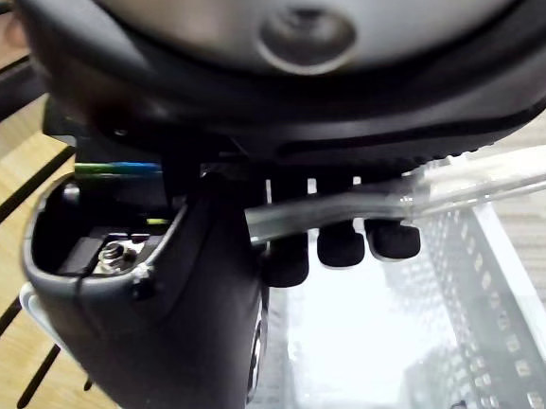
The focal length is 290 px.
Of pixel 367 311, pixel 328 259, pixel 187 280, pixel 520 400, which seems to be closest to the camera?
pixel 187 280

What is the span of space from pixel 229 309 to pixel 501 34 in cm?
8.2

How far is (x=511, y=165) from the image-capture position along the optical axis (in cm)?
9.9

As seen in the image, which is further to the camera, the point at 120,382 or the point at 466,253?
the point at 466,253

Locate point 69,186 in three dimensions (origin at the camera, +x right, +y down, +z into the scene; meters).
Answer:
(-0.048, -0.004, 0.070)

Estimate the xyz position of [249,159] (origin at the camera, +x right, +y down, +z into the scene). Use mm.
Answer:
(-6, -11, 72)

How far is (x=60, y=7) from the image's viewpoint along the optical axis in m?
0.043

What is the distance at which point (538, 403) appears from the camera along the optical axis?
14.7 centimetres

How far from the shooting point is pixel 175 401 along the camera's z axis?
7.2cm

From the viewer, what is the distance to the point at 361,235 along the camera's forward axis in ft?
0.365

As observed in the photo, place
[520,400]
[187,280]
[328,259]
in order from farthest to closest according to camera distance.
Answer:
[520,400] > [328,259] > [187,280]

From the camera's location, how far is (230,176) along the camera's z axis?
0.086 metres

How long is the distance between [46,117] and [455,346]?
0.339 metres

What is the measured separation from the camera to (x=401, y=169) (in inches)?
3.56

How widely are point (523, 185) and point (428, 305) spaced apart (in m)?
0.233

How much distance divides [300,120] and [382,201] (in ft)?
0.172

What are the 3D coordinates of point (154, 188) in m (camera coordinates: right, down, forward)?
(-0.027, -0.003, 0.066)

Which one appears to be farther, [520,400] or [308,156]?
[520,400]

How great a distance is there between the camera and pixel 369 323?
0.307 m

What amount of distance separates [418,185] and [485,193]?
2.7cm

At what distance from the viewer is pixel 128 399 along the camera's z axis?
0.069m

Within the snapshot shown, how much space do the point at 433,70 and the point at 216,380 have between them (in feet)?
0.286

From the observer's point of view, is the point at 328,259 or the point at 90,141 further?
the point at 328,259
